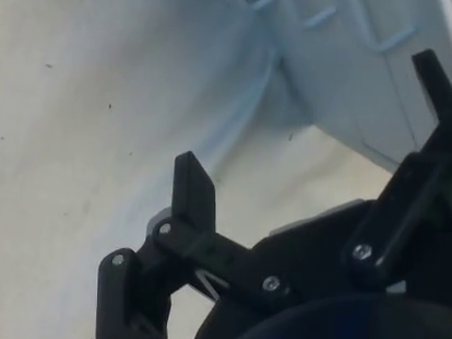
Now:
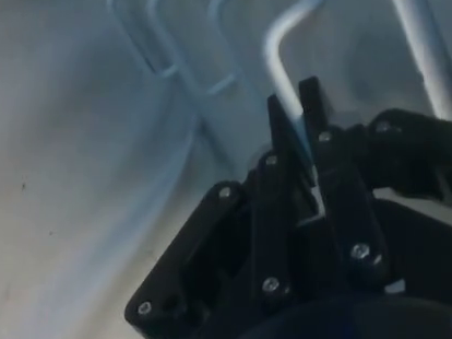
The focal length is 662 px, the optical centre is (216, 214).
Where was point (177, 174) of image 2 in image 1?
[251, 109]
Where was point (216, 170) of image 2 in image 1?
[289, 108]
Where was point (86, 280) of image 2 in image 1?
[157, 203]
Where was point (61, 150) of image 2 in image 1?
[146, 75]
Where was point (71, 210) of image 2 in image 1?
[150, 134]
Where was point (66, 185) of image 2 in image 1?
[147, 110]
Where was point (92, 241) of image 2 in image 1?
[166, 166]
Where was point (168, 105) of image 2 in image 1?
[250, 40]
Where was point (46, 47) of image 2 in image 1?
out of view
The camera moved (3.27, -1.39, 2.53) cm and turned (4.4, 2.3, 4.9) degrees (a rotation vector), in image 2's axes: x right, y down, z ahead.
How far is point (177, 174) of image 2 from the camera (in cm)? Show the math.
In image 1: (251, 109)
Lens distortion: small
Without the rotation = (251, 109) rotated by (-4.4, -2.3, -4.9) degrees = (217, 159)
Parallax in x = 217 - 177 = 40 px
Pixels from centre = 217 - 216 = 1 px
Depth = (focal length * move right - pixels from centre * move ahead) / parallax = (662 * 3.27 - 1 * 2.53) / 40 = (2164.74 - 2.53) / 40 = 2162.21 / 40 = 54.1 cm
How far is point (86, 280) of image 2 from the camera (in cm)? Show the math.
In image 1: (157, 203)
Lens distortion: small
Without the rotation = (157, 203) rotated by (-4.4, -2.3, -4.9) degrees = (131, 260)
Parallax in x = 131 - 86 = 45 px
Pixels from centre = 131 - 216 = -85 px
Depth = (focal length * move right - pixels from centre * move ahead) / parallax = (662 * 3.27 - (-85) * 2.53) / 45 = (2164.74 - (-215.05)) / 45 = 2379.79 / 45 = 52.9 cm
